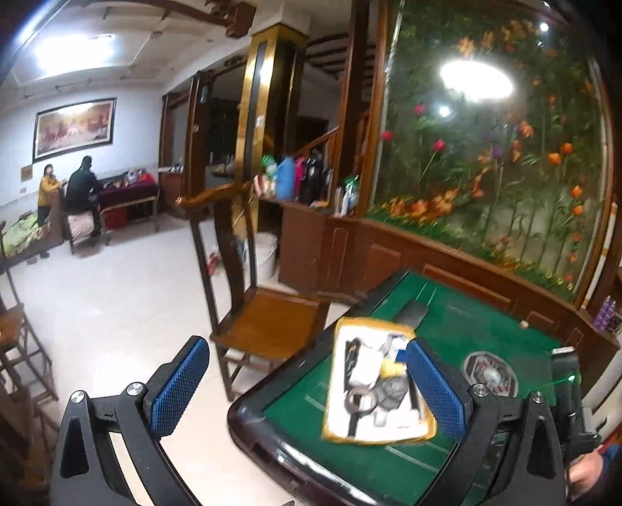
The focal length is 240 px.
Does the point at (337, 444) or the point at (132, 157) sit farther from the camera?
The point at (132, 157), it's more distant.
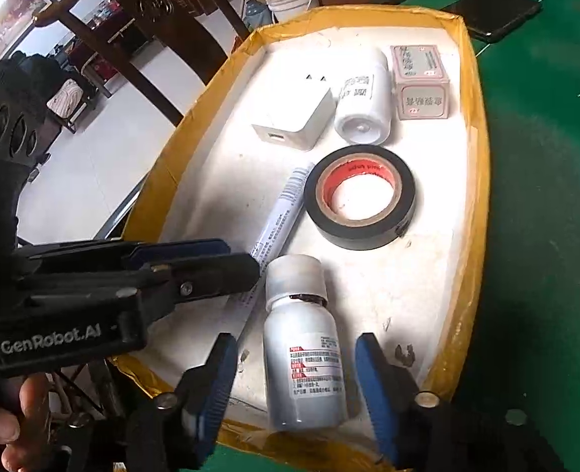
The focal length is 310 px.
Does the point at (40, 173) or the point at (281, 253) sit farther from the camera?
The point at (40, 173), it's more distant.
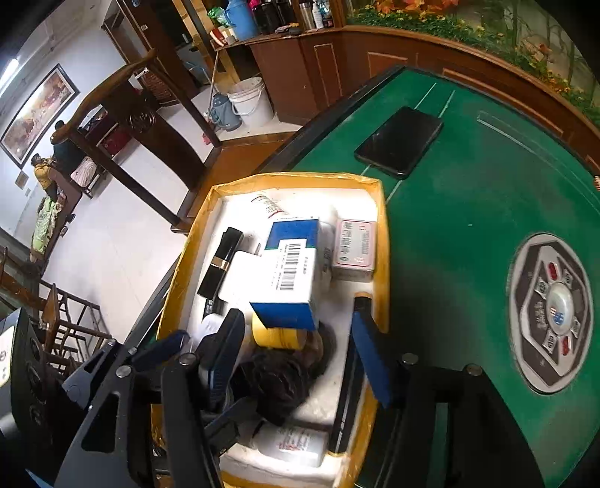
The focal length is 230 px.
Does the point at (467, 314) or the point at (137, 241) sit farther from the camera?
The point at (137, 241), it's more distant.
